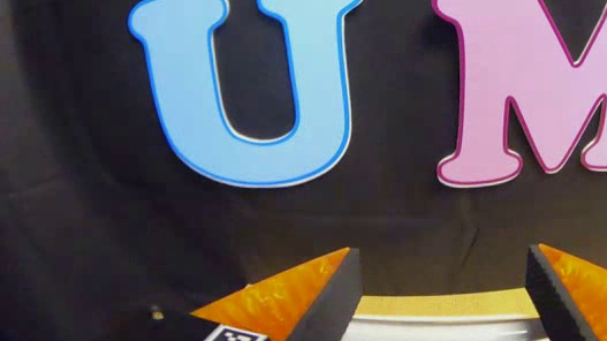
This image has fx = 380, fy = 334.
* **camera range to point (249,143) (cm):** 50.0
* **closest between point (146,207) and point (402,214):** point (402,214)
* **point (275,83) camera range (cm):** 45.3
* **point (399,275) rearward offset from point (554,232) (cm):** 12.4
* **estimated depth of point (356,101) (cm):** 44.6
